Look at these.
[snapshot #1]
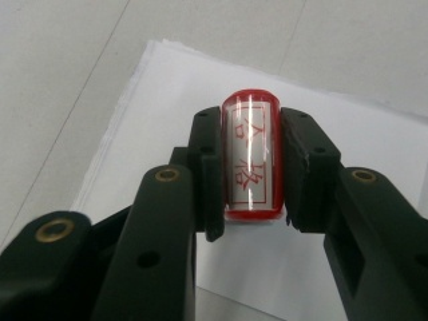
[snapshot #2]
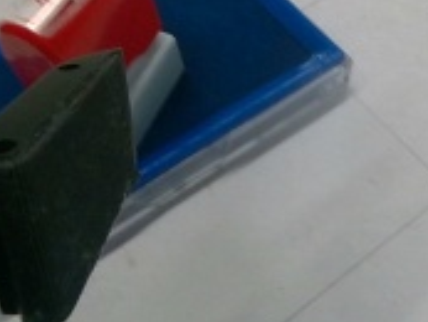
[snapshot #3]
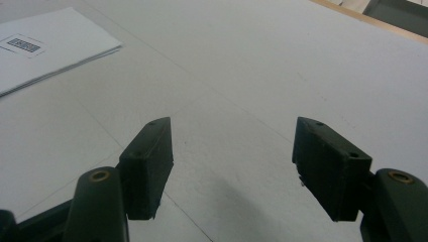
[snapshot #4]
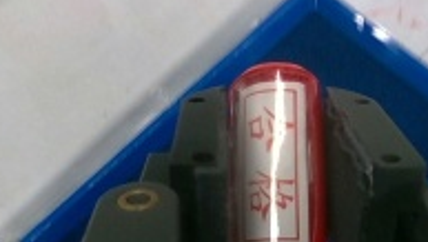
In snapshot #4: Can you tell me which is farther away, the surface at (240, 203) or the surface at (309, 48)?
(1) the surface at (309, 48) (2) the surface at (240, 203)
1
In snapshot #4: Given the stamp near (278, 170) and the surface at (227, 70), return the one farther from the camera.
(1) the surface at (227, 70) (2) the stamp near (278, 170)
1
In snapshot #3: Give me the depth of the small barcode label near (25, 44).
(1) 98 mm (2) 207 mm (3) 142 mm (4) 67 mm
2
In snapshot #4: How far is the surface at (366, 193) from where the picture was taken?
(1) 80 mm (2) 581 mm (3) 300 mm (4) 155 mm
1
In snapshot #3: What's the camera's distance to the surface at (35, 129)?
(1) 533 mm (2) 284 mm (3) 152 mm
3
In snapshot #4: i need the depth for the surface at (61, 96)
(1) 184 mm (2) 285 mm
1
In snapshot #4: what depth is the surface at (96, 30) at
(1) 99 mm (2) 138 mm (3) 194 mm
3
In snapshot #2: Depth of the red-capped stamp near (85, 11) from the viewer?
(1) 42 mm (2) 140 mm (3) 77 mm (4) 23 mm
2
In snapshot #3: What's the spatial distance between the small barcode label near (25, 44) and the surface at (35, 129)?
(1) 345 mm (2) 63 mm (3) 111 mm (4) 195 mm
3
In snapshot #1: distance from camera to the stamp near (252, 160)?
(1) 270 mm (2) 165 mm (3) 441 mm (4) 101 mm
4
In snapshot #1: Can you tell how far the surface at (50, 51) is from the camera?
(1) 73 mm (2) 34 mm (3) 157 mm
3
